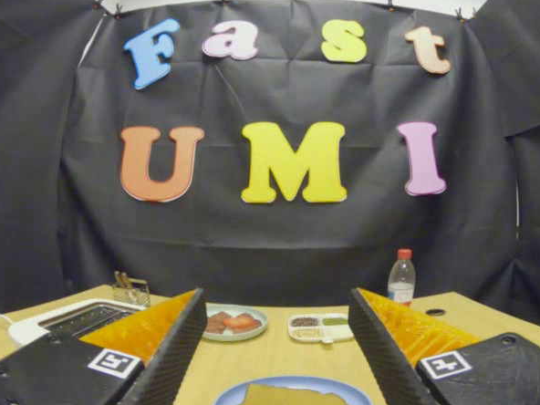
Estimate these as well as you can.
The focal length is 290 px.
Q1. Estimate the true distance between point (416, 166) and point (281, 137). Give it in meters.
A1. I'd say 0.505 meters.

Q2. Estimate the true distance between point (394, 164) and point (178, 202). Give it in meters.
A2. I'd say 0.771 meters.

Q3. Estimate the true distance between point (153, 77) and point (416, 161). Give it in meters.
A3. I'd say 1.085 meters.

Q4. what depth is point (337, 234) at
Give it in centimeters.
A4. Its depth is about 96.4 centimeters.

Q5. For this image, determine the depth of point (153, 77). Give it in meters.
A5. Somewhere near 1.011 meters.

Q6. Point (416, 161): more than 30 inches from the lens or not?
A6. Yes.

